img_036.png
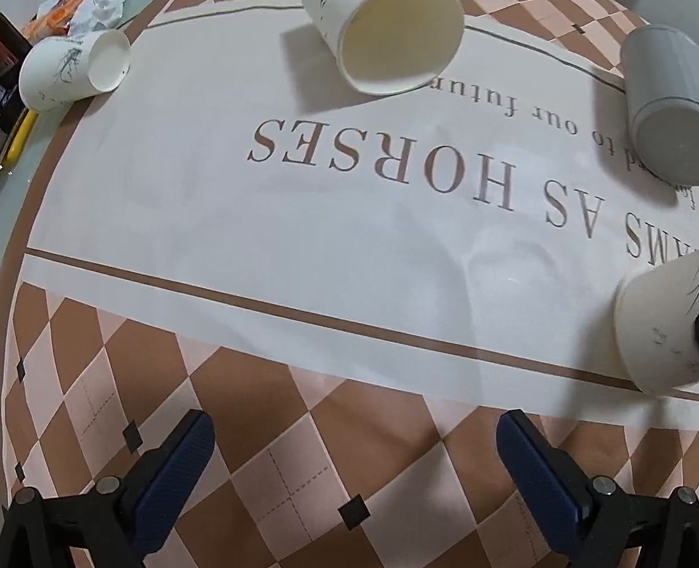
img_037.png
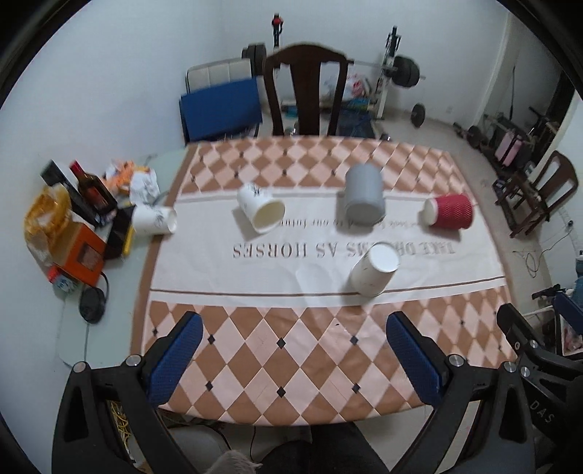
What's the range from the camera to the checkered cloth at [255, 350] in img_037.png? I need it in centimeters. The checkered cloth at [255, 350] in img_037.png sits about 32.5 cm away.
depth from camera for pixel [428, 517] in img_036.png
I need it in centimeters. I'd estimate 12.4 cm.
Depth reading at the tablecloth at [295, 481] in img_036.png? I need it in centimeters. Around 13.1 cm.
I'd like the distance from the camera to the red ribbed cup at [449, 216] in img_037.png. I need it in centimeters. It's about 38.7 cm away.
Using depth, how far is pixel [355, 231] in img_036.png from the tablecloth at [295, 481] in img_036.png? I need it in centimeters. That's roughly 11.4 cm.
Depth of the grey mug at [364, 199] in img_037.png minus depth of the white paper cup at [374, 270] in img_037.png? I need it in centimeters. It's 7.4 cm farther away.
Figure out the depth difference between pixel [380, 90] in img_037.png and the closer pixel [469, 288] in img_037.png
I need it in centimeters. It's 123.1 cm deeper.
